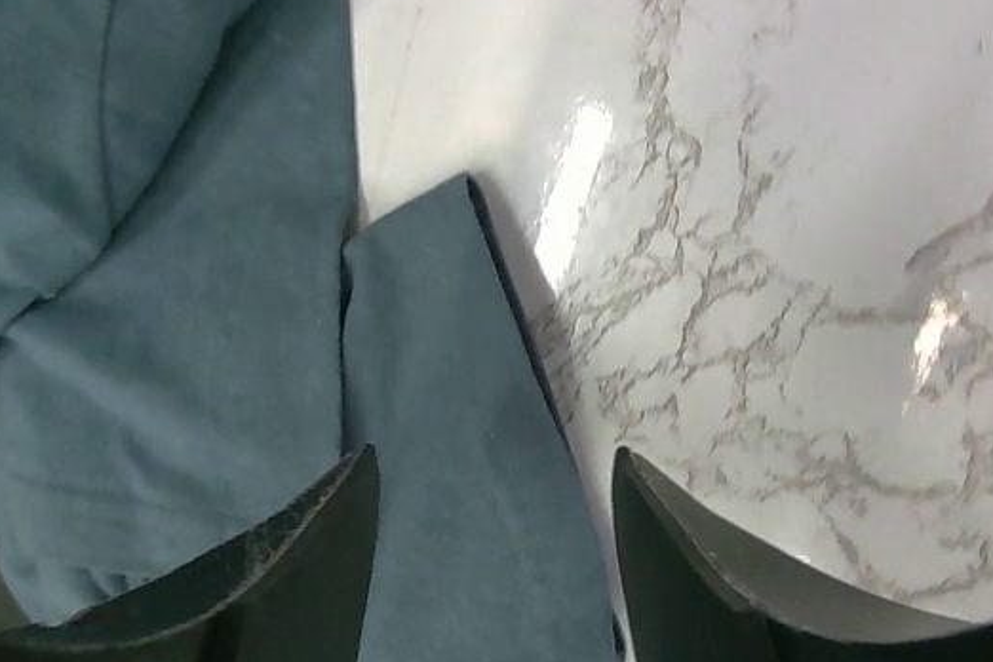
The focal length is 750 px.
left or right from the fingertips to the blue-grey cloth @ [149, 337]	Left.
